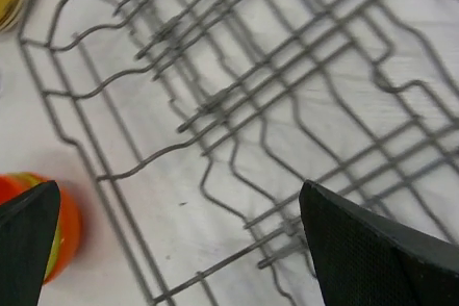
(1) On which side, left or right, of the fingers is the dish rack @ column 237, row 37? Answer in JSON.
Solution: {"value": "right"}
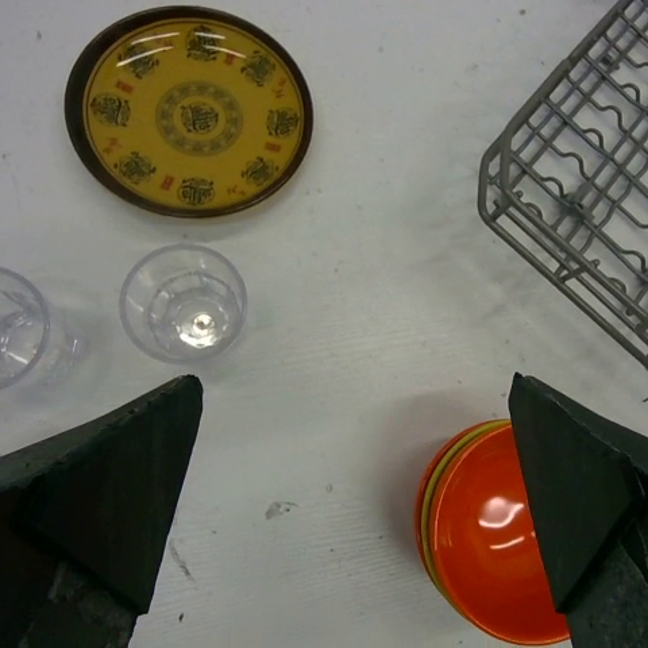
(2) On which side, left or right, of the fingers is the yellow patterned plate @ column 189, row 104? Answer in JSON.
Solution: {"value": "left"}
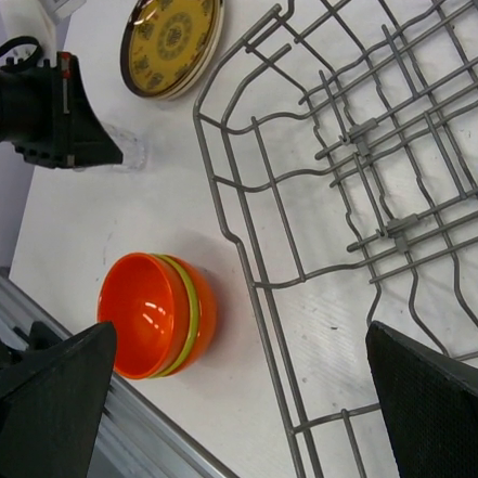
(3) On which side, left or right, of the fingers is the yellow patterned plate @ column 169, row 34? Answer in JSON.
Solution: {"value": "left"}
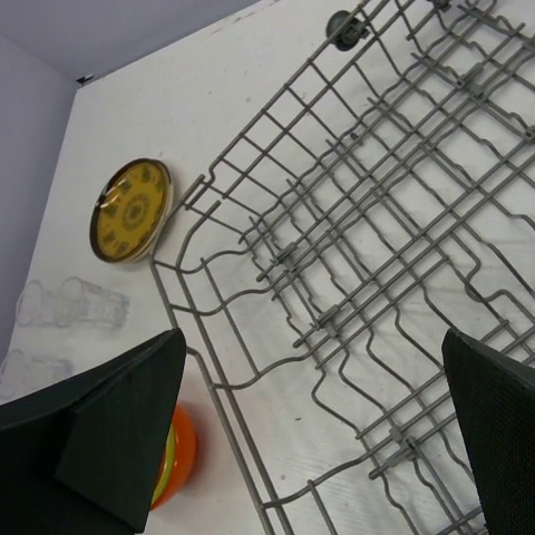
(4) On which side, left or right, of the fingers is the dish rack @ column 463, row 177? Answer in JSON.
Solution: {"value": "right"}
